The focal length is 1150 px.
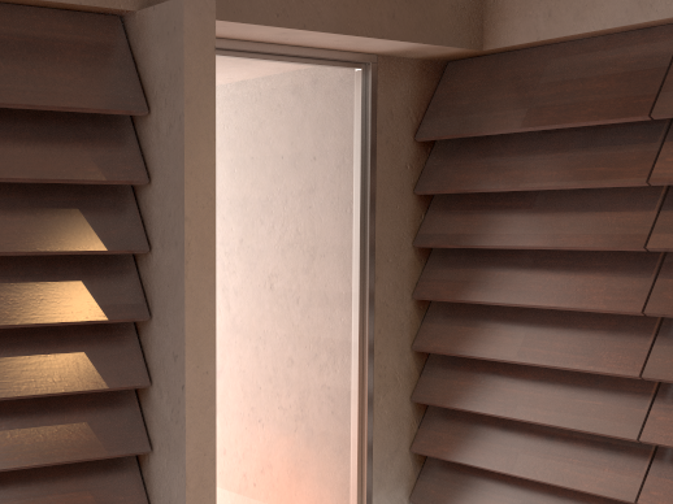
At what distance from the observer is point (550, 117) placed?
12.4 ft

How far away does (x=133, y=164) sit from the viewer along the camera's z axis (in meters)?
3.18

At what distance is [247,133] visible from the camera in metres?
3.83

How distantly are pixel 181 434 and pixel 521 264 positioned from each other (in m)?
1.42

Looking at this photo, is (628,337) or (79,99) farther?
(628,337)

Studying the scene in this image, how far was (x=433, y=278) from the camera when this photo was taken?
422 cm

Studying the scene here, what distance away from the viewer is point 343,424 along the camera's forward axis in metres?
4.11

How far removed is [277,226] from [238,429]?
2.28ft

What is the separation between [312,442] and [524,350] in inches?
31.2

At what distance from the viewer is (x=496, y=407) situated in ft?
13.0

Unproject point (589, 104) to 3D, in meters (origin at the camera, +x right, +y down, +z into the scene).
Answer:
(0.77, -0.45, 3.69)

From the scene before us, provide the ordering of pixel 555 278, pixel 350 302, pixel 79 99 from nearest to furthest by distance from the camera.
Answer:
pixel 79 99 < pixel 555 278 < pixel 350 302

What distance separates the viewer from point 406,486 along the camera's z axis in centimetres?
427

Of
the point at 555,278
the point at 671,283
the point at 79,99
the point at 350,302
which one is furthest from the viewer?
the point at 350,302

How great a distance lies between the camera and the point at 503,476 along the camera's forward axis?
403 cm

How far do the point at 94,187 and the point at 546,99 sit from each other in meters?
1.52

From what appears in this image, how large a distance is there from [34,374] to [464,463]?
1686mm

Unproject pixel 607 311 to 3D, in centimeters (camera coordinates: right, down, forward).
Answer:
(81, 18, 360)

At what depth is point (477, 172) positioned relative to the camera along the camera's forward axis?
4.05m

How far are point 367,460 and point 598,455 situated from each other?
0.85 meters

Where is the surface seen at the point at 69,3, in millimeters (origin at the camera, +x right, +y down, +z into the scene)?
(-719, -670, 3106)

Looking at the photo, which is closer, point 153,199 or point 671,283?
point 153,199

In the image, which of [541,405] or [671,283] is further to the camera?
[541,405]
